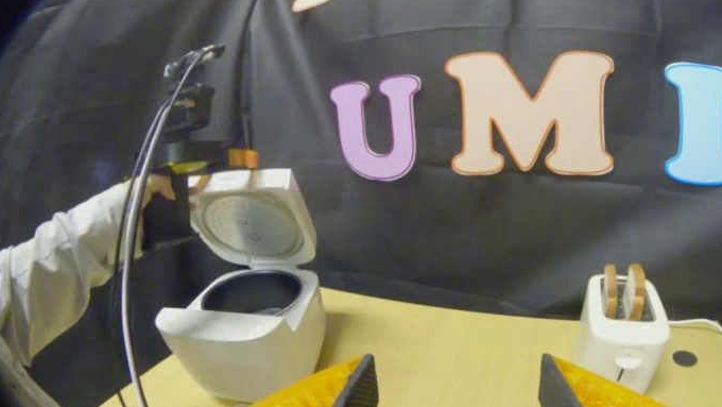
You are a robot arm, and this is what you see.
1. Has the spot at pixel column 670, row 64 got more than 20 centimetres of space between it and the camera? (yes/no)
yes
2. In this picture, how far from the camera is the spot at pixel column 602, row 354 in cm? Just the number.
32.1
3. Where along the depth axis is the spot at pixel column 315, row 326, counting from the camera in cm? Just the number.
56.2
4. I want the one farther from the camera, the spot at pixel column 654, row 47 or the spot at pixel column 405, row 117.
spot at pixel column 405, row 117
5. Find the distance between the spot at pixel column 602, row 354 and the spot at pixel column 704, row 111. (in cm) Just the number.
57.4
